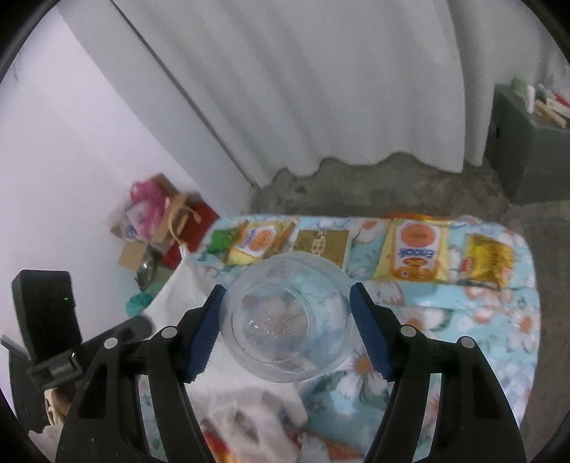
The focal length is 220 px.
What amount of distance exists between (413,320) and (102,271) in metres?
1.377

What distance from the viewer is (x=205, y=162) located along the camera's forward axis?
3.394ft

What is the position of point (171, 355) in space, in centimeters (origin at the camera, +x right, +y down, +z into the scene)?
(-4.1, 4.2, 6.2)

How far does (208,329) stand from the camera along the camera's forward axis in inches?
3.51

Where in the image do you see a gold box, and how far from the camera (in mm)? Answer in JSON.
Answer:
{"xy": [322, 244], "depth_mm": 277}

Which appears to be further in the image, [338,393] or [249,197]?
[249,197]

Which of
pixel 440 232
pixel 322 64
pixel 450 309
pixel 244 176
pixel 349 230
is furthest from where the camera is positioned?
pixel 244 176

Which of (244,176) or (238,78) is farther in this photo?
(244,176)

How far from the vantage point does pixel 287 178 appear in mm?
1313

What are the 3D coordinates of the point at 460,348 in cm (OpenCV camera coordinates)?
(6.5, 4.3, 5.6)

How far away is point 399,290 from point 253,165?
3.878 ft

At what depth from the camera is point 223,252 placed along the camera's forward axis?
35.9 cm

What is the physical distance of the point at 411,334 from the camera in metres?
0.068

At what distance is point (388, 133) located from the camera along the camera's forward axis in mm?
891

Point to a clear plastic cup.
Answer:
[285,316]

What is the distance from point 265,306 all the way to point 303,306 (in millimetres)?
21

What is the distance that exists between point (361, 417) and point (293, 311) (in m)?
0.141

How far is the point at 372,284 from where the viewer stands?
21.7 centimetres

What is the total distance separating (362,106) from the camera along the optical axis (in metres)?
0.818
